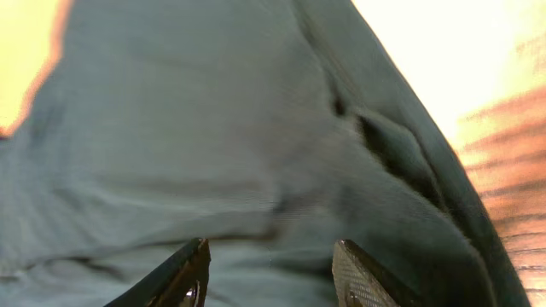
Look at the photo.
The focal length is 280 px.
(1) What's the left-right separation from the fingertips to the dark garment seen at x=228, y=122?
Solution: 0.023m left
(2) Still short of the dark garment after the jaws advance 0.09m straight ahead? Answer yes or no.
Solution: no
(3) Quick one: in the hand's frame, is the dark garment up or down from the tool line, and how far?
Solution: 0.025m up
